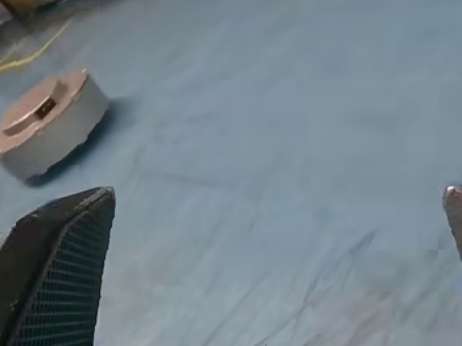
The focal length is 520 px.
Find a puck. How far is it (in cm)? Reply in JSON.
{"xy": [48, 122], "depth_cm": 33.8}
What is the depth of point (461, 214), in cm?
9.5
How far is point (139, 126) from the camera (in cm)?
33.5
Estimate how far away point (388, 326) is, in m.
0.147
